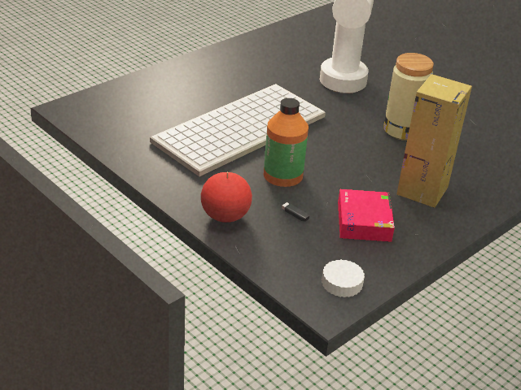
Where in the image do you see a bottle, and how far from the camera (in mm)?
[286, 145], 1348 mm

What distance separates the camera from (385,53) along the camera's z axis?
180.0cm

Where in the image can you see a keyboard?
(228, 130)

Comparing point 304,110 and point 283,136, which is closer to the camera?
point 283,136

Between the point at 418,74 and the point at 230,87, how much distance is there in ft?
1.24

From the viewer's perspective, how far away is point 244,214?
4.246ft

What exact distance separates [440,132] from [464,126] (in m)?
0.30

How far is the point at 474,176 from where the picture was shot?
4.766 ft

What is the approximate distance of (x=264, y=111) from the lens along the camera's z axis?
155.0 centimetres

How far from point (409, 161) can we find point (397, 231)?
0.384 feet

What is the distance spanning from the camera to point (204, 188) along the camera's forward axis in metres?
1.29

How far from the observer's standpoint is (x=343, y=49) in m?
1.62

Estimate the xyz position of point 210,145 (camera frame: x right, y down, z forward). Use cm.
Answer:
(-8.4, -8.3, 144.8)

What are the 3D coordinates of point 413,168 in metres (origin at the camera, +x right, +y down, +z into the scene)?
(0.240, -0.042, 1.355)

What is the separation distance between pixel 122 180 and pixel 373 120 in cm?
48.4

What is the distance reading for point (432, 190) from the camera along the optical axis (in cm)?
135.9

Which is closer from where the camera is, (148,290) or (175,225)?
(148,290)

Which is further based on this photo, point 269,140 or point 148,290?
point 269,140

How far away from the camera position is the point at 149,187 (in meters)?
1.37
